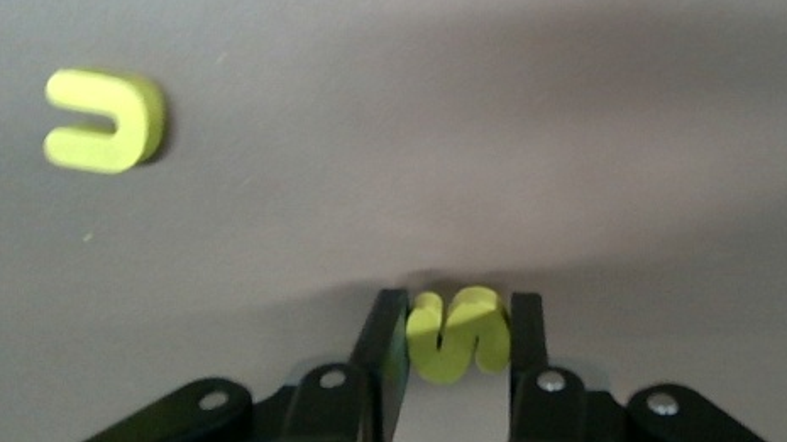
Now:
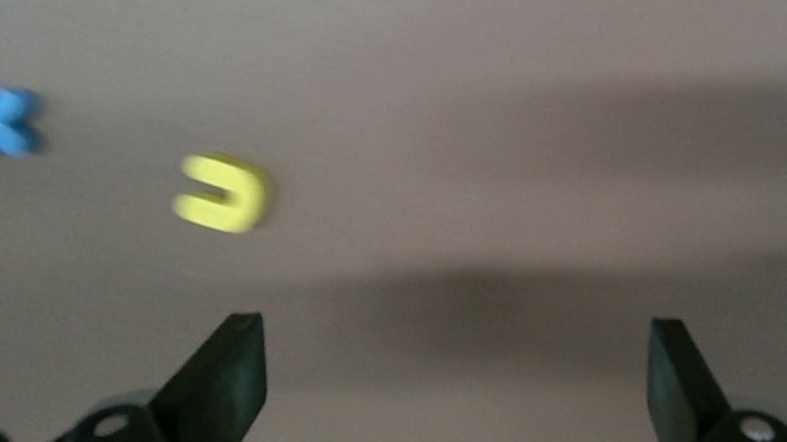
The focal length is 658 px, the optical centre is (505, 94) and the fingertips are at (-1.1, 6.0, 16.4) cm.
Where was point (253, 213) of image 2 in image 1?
[141, 143]
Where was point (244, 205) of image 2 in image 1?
[131, 133]
